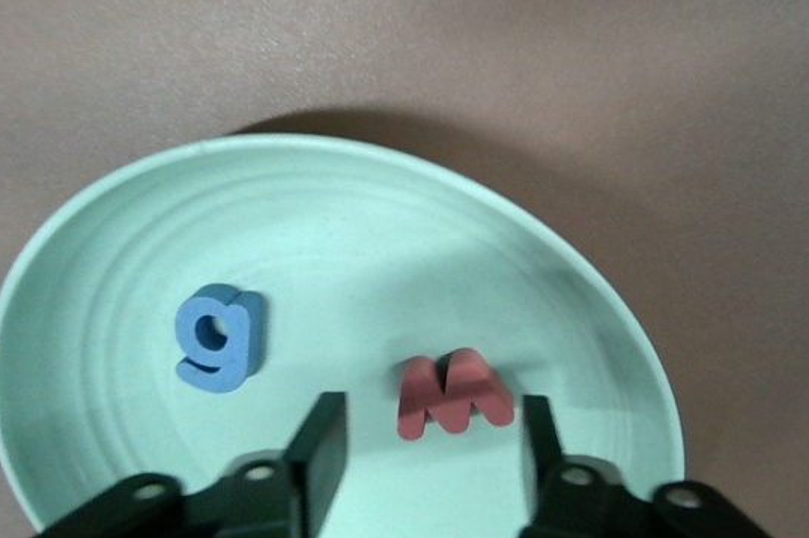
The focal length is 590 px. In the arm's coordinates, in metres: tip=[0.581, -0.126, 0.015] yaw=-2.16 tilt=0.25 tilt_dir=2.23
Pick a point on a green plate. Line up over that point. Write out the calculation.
Green plate: pixel (119, 245)
Spot straight below the gripper: (436, 423)
Gap right in the picture ≈ -0.089 m
Gap up in the picture ≈ 0.054 m
Picture right, in the arm's axes = (cos(yaw), sin(yaw)) = (cos(-2.16), sin(-2.16)) = (-0.556, -0.831)
Picture up, in the arm's axes = (-sin(yaw), cos(yaw)) = (0.831, -0.556)
Move = gap right * picture right + gap up * picture up = -0.089 * (-0.556, -0.831) + 0.054 * (0.831, -0.556) = (0.094, 0.044) m
Goal = tip + move = (0.581, -0.126) + (0.094, 0.044) = (0.675, -0.082) m
Length of the move = sqrt(0.094^2 + 0.044^2) = 0.104 m
Lined up already (within 0.02 m)? 0.104 >= 0.02, so no
